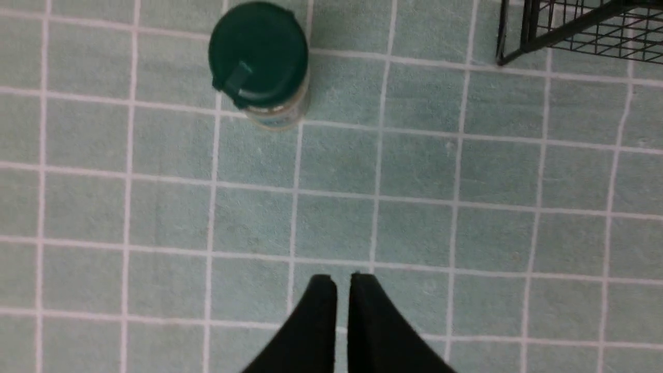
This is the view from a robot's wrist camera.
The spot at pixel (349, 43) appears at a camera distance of 274mm.
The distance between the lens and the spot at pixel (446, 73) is 278mm.
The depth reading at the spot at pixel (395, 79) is 277mm.
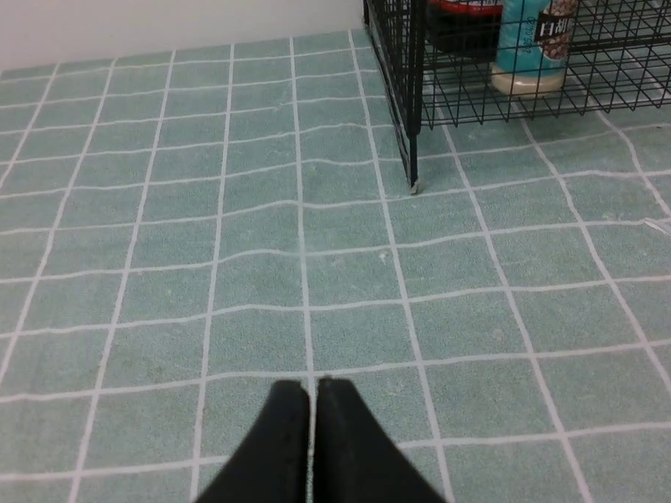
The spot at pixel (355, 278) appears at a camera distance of 339mm.
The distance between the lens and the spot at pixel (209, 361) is 302mm.
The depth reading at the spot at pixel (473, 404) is 280mm.
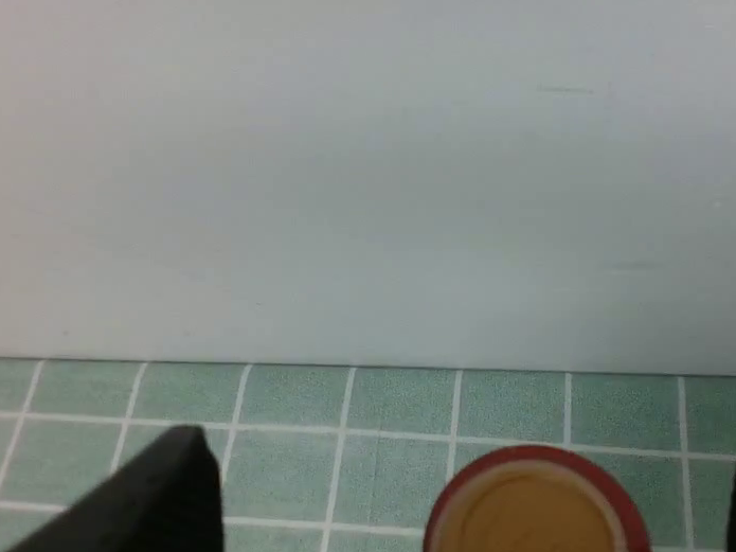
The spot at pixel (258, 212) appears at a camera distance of 341mm.
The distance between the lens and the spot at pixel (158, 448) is 109mm.
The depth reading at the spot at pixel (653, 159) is 287mm.
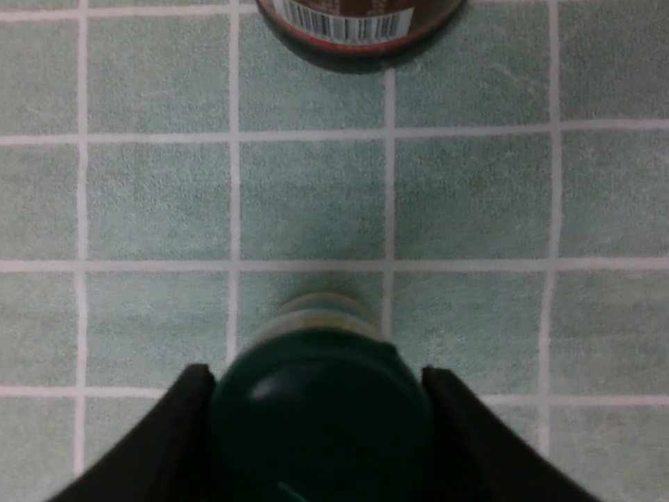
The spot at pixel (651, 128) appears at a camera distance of 194mm.
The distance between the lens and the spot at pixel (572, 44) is 195mm.
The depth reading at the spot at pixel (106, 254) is 198mm.
